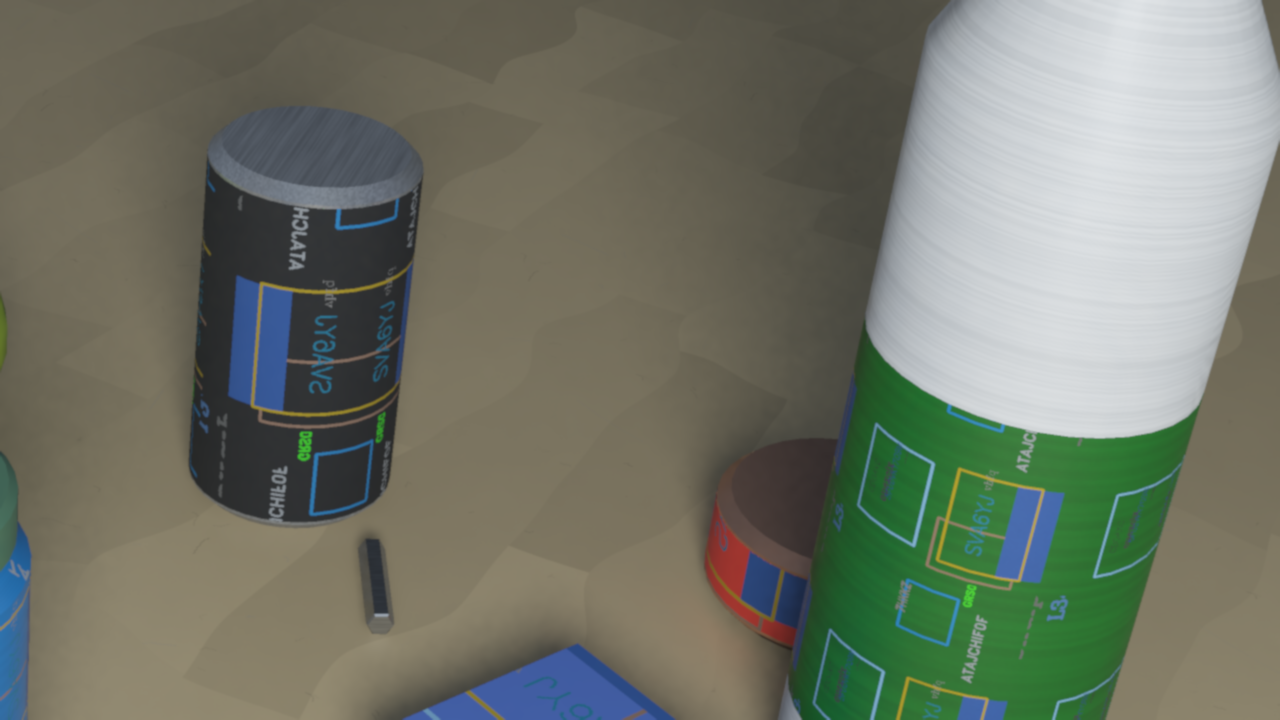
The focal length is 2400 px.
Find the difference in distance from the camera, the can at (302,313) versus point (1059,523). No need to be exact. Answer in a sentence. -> Seen from the camera, the can at (302,313) lies further off than point (1059,523) by about 5 inches.
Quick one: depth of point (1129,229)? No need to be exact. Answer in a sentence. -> Measured from the camera, point (1129,229) is 22 inches away.
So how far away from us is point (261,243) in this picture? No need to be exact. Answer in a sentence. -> The image puts point (261,243) at a depth of 28 inches.
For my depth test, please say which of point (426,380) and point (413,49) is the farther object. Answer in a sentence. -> Comparing point (413,49) and point (426,380), the more distant object is point (413,49).
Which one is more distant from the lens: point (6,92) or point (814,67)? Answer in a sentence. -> In terms of distance to the camera, between point (6,92) and point (814,67) the larger belongs to point (814,67).
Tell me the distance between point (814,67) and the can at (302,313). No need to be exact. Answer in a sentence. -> Taking depth into account, point (814,67) and the can at (302,313) are 20 inches apart.
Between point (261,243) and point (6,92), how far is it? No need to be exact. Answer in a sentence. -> The distance from point (6,92) to point (261,243) is 14 inches.
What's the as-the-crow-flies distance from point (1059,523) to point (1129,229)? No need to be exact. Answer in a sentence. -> From point (1059,523) to point (1129,229) it is 3 inches.
